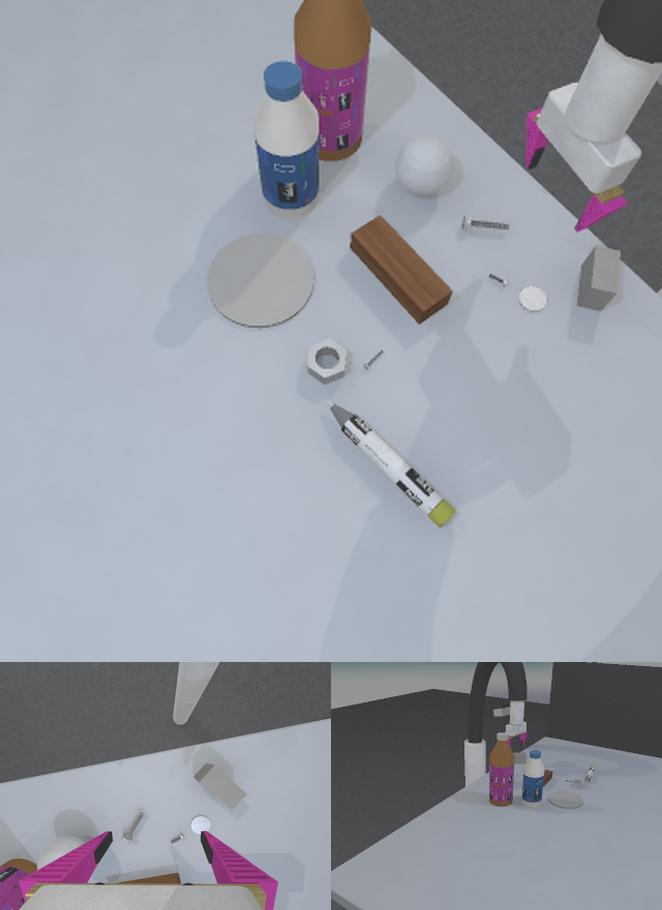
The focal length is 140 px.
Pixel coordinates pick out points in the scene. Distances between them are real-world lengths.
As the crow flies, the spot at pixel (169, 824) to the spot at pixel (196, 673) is 33.1 cm.
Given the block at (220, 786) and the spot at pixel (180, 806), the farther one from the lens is the spot at pixel (180, 806).
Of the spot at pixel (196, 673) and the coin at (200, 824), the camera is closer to the coin at (200, 824).
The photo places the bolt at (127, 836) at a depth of 18.6 cm.
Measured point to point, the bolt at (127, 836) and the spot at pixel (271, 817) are 18.7 cm apart.
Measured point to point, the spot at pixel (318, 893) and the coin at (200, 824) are 20.8 cm apart.
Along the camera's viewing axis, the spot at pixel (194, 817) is 18.9 cm out.
